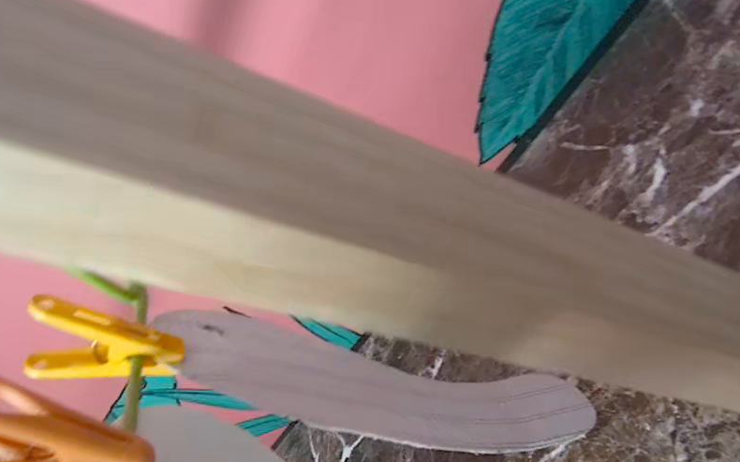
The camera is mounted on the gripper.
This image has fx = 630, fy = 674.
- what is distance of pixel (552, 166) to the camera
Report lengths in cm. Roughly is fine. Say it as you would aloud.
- forty-five centimetres
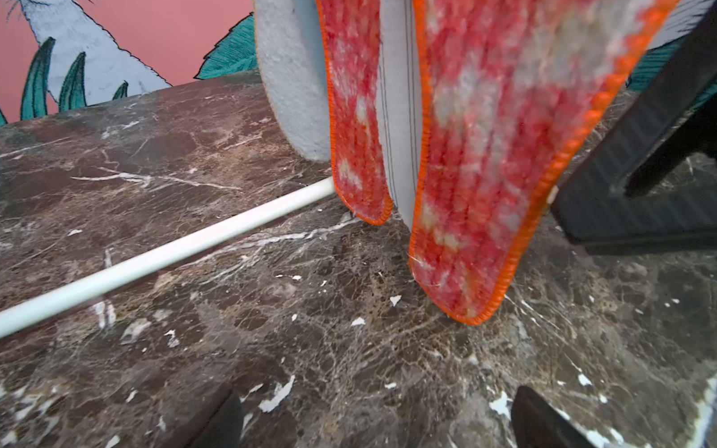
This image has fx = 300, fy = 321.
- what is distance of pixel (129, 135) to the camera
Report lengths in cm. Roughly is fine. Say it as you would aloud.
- thirty-six centimetres
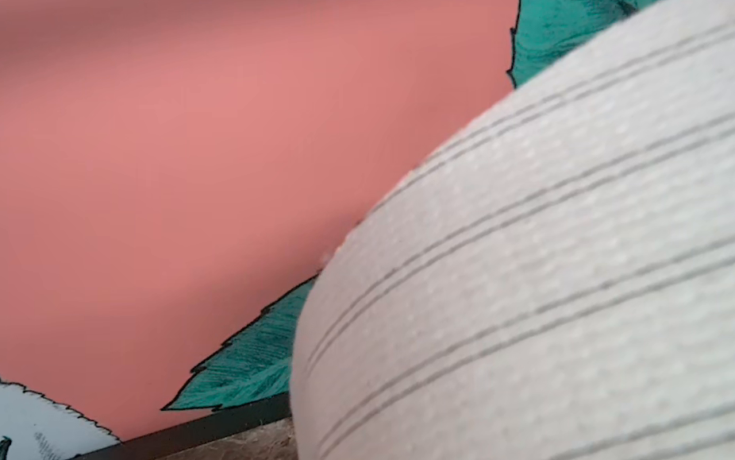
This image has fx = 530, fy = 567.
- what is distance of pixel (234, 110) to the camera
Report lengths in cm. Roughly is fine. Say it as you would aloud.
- twenty-six centimetres
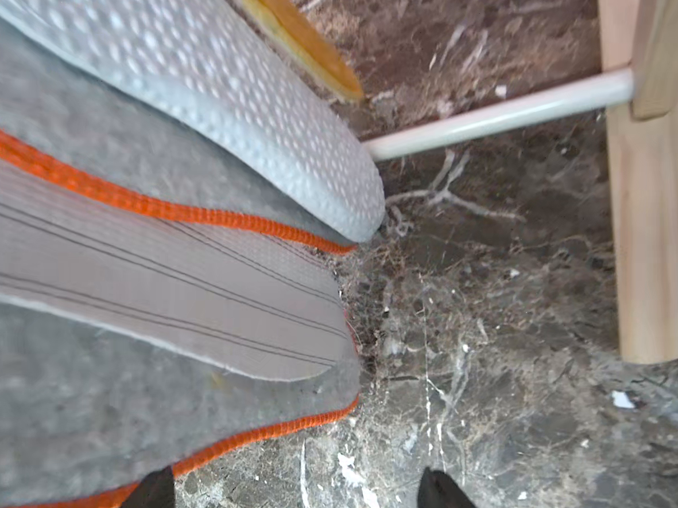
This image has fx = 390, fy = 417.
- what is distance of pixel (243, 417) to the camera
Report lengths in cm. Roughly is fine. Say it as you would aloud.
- fifteen centimetres
